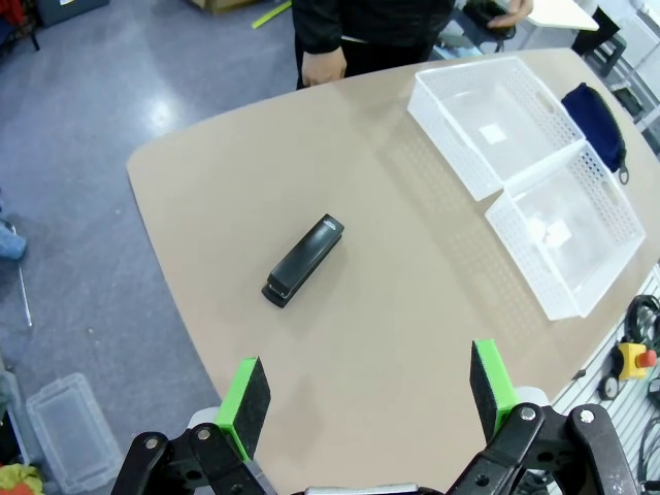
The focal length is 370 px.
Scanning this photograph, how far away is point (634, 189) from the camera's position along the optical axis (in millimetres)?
665

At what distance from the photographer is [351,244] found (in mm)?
473

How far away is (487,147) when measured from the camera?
1.915 feet

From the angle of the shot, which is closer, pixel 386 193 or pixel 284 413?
pixel 284 413

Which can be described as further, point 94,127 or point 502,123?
point 94,127

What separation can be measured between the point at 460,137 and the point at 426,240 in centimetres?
15.7

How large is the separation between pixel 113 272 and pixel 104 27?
171.8 cm

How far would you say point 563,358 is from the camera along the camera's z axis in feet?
1.551

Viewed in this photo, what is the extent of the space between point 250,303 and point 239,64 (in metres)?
1.759

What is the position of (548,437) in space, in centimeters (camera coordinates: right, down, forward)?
(5.9, 5.0, 8.0)

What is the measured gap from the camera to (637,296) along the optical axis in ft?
2.280

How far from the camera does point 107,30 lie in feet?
5.764

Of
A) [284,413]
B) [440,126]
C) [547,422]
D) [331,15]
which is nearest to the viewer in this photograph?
[547,422]

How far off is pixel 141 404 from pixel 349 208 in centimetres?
109.5

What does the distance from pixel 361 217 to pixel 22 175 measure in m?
1.764

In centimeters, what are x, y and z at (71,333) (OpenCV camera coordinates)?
(-97.5, 30.3, 114.9)

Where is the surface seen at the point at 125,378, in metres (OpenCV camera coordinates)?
(-0.727, 0.446, 1.135)

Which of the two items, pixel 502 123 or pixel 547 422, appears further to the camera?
pixel 502 123

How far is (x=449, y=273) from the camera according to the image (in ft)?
1.591

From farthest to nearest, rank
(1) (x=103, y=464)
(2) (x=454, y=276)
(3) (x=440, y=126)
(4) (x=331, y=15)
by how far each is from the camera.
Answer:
1. (1) (x=103, y=464)
2. (4) (x=331, y=15)
3. (3) (x=440, y=126)
4. (2) (x=454, y=276)

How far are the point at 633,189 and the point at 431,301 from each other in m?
0.652

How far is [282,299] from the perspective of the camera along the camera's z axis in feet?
1.358

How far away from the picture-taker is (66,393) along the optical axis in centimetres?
106.2
